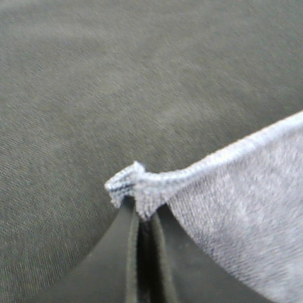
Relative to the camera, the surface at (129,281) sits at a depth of three inches.
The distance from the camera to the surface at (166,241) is three inches.
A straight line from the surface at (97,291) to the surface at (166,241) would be one inch long.
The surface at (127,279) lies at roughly three inches from the camera.
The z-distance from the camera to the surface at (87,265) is three inches.
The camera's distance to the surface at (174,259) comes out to three inches.
